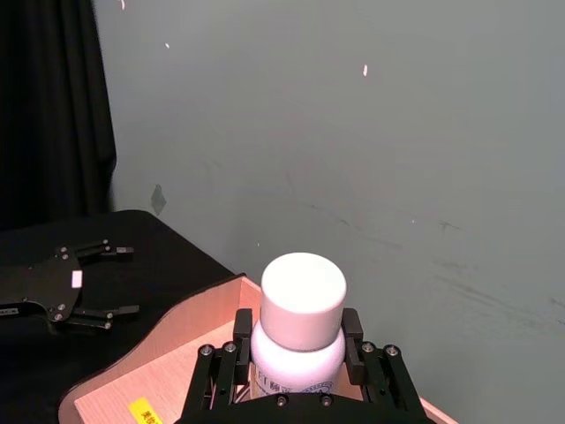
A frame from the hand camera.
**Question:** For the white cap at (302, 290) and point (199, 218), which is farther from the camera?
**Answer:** Point (199, 218)

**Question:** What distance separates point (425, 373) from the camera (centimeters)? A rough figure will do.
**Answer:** 41 centimeters

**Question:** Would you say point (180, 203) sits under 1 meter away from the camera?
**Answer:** Yep

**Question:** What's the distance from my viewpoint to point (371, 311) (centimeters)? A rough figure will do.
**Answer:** 45 centimeters

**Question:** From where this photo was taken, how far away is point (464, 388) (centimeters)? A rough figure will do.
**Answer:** 38 centimeters

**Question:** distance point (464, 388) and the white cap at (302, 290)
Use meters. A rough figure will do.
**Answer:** 0.36 meters

